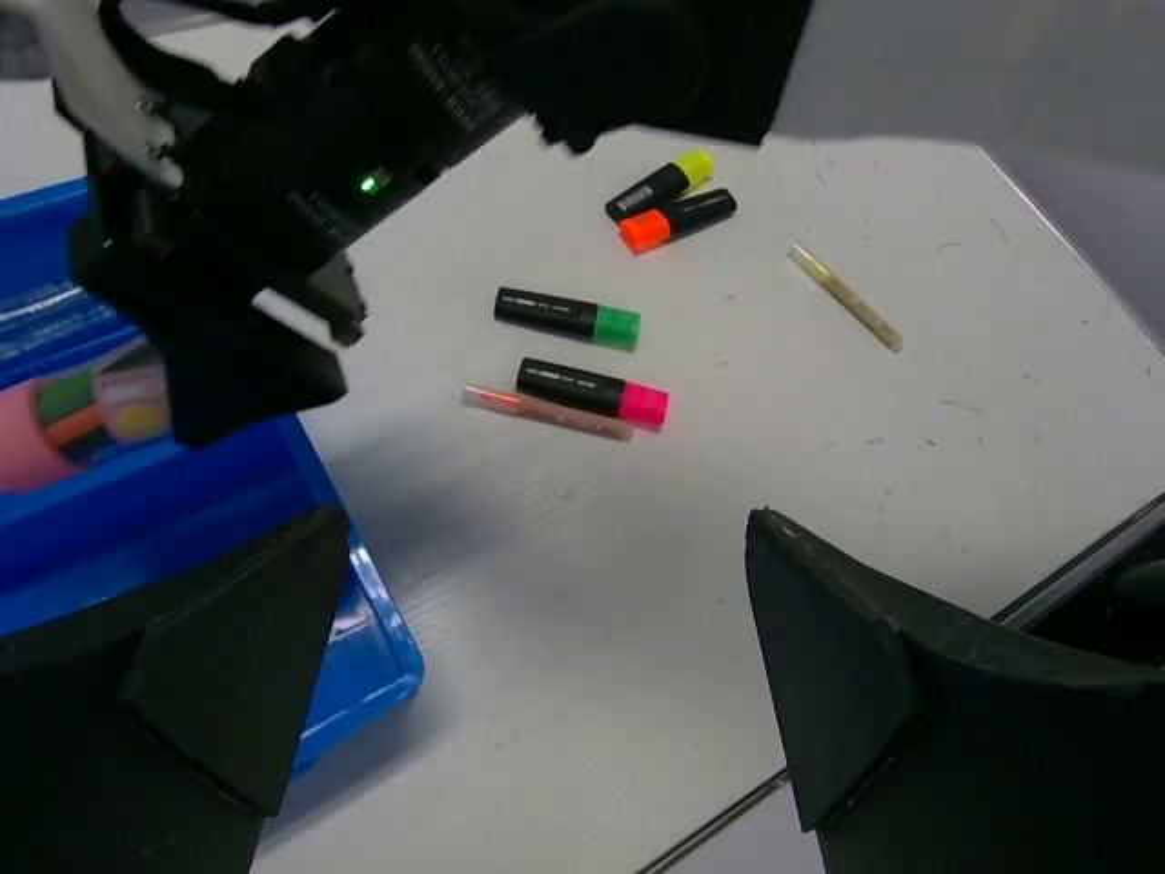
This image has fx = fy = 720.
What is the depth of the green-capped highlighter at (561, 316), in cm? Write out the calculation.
Real size ≈ 10.4 cm
Endpoints: (496, 303), (639, 333)
Size in the image = sqrt((639 - 496)^2 + (333 - 303)^2) = 146 px
Depth = focal length * real size / size in the image = 720 * 10.4 / 146 = 51.3 cm
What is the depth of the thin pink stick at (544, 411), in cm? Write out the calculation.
Real size ≈ 11.8 cm
Endpoints: (463, 393), (632, 431)
Size in the image = sqrt((632 - 463)^2 + (431 - 393)^2) = 173 px
Depth = focal length * real size / size in the image = 720 * 11.8 / 173 = 49.1 cm
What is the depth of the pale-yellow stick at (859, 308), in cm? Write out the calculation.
Real size ≈ 12.1 cm
Endpoints: (791, 246), (902, 348)
Size in the image = sqrt((902 - 791)^2 + (348 - 246)^2) = 151 px
Depth = focal length * real size / size in the image = 720 * 12.1 / 151 = 57.7 cm
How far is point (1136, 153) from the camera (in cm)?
17.8
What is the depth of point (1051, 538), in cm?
52.1
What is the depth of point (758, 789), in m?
0.420
